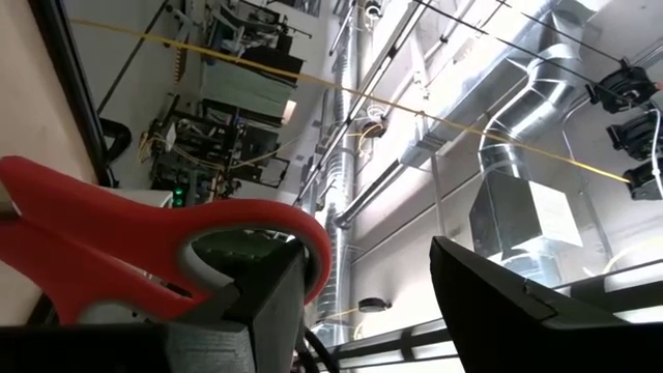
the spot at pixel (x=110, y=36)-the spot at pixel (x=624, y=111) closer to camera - The spot at pixel (x=624, y=111)
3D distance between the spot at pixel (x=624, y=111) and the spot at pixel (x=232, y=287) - 2.4 m
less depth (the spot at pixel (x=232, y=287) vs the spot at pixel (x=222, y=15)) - The spot at pixel (x=232, y=287)
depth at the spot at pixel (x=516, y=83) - 2.8 m
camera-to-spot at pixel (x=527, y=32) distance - 2.5 m
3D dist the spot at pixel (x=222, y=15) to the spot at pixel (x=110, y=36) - 1.6 m
